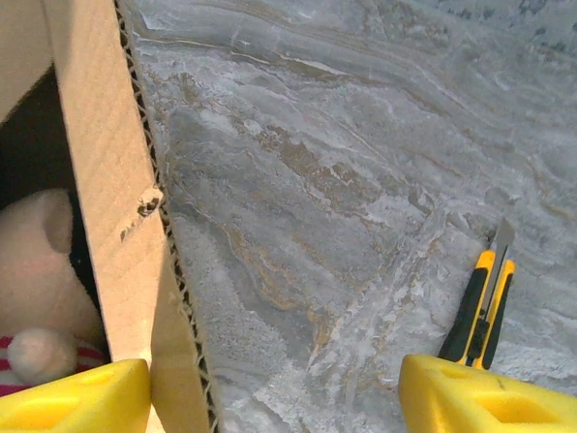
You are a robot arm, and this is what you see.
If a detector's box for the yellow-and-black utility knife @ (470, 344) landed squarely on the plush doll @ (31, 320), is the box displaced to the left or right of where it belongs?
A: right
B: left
B
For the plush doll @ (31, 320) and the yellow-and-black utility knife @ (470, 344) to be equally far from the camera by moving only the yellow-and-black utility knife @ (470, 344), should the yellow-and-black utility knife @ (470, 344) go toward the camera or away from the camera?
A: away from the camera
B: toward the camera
B
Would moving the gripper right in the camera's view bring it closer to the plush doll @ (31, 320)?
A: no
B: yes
A
